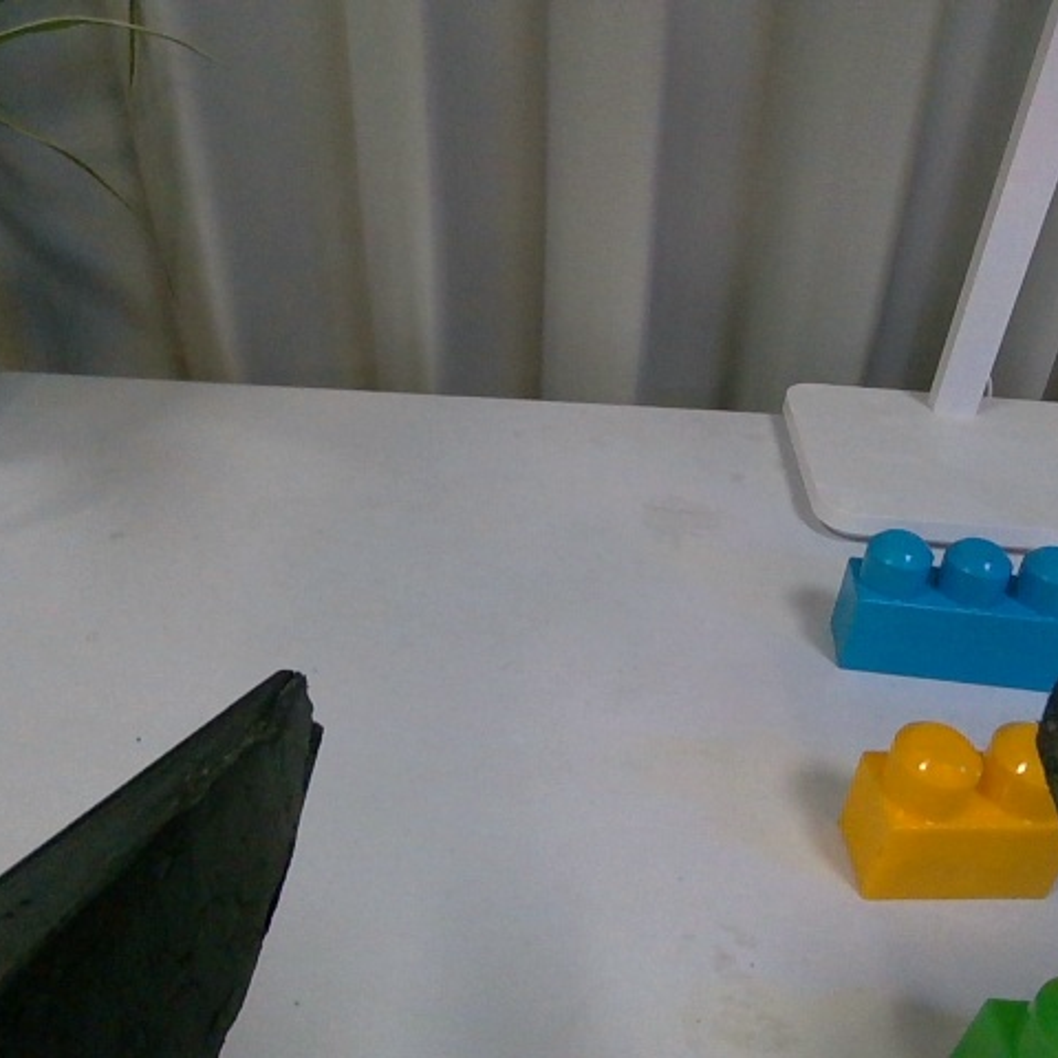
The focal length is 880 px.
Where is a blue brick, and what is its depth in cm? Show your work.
Location: (970, 622)
Edges: (955, 679), (971, 538)
Apparent size = √((971 - 955)² + (679 - 538)²) = 142 px
Physical size ≈ 6.2 cm
Depth = focal length · physical size / apparent size = 880 · 6.2 / 142 = 38.4 cm
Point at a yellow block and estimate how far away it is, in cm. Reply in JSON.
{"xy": [946, 821], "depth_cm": 27.3}
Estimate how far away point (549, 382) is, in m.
0.671
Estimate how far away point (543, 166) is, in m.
0.608
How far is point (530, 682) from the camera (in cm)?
37.7
